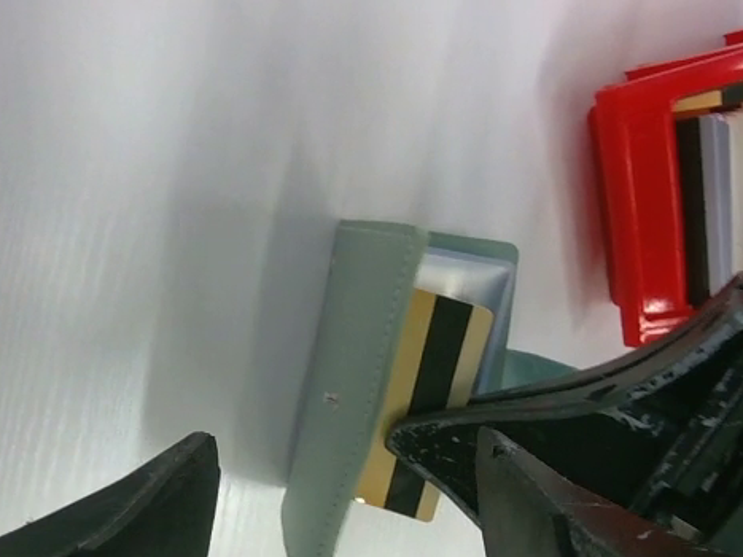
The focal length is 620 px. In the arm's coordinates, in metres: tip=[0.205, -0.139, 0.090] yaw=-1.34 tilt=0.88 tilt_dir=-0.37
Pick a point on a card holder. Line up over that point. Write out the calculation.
Card holder: at (376, 255)
Spot straight below the gripper: (218, 389)
Gap right in the image ≈ 0.047 m
Gap up in the image ≈ 0.046 m
Image right, in the arm's axes = (cos(yaw), sin(yaw)) = (cos(-1.34), sin(-1.34)) = (0.229, -0.973)
Image up, in the arm's axes = (-sin(yaw), cos(yaw)) = (0.973, 0.229)
Move = gap right · image right + gap up · image up = 0.047 · (0.229, -0.973) + 0.046 · (0.973, 0.229) = (0.056, -0.035) m
New position = tip + move = (0.205, -0.139) + (0.056, -0.035) = (0.261, -0.174) m
Length of the move = √(0.056² + (-0.035)²) = 0.066 m
Lined up before the move (within 0.02 m)? 0.066 ≥ 0.02, so no
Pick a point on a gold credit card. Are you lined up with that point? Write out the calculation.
Gold credit card: at (444, 338)
Spot straight below the gripper: (218, 389)
Gap right in the image ≈ 0.063 m
Gap up in the image ≈ 0.018 m
Image right, in the arm's axes = (cos(yaw), sin(yaw)) = (cos(-1.34), sin(-1.34)) = (0.229, -0.973)
Image up, in the arm's axes = (-sin(yaw), cos(yaw)) = (0.973, 0.229)
Move = gap right · image right + gap up · image up = 0.063 · (0.229, -0.973) + 0.018 · (0.973, 0.229) = (0.032, -0.057) m
New position = tip + move = (0.205, -0.139) + (0.032, -0.057) = (0.237, -0.196) m
Length of the move = √(0.032² + (-0.057)²) = 0.065 m
Lined up (within 0.02 m)? 0.065 ≥ 0.02, so no
